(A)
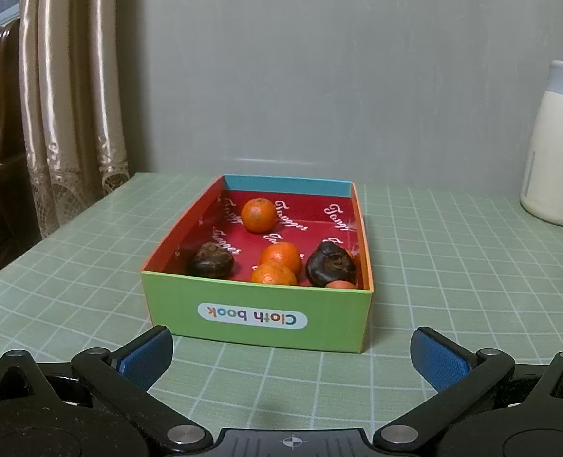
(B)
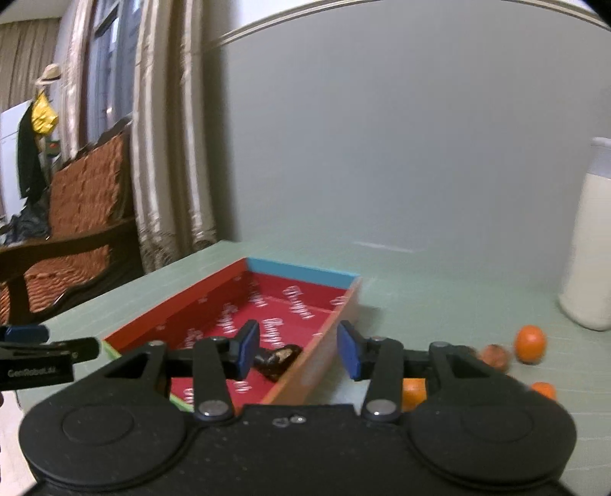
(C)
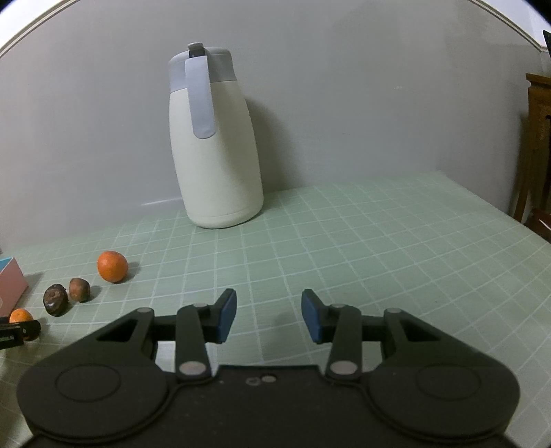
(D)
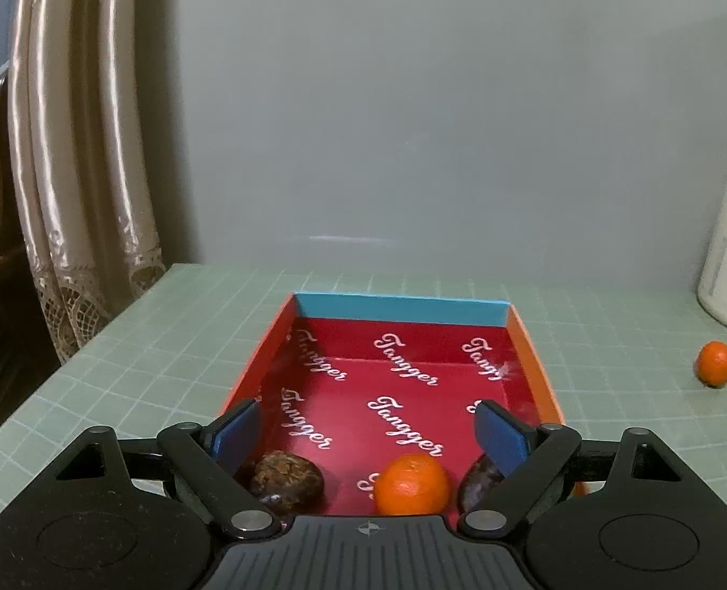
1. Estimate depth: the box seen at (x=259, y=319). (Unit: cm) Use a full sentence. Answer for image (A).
The box seen at (x=259, y=319) is at a depth of 24.7 centimetres.
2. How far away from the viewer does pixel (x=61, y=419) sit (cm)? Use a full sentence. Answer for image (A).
Pixel (x=61, y=419) has a depth from the camera of 5.6 centimetres.
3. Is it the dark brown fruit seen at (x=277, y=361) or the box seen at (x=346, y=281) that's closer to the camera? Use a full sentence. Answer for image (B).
Checking the dark brown fruit seen at (x=277, y=361) against the box seen at (x=346, y=281), the one with less depth is the dark brown fruit.
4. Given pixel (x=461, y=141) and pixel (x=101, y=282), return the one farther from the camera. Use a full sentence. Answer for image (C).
Looking at pixel (x=461, y=141) and pixel (x=101, y=282), the one further back is pixel (x=461, y=141).
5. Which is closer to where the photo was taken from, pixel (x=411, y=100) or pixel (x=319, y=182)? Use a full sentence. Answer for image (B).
Between pixel (x=411, y=100) and pixel (x=319, y=182), the one that comes first in depth is pixel (x=411, y=100).
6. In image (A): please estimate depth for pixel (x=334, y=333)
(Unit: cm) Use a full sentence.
Along the camera's viewing axis, pixel (x=334, y=333) is 24.5 centimetres out.
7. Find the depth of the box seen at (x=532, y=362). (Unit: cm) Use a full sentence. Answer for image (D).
From where the picture was taken, the box seen at (x=532, y=362) is about 22.2 centimetres away.
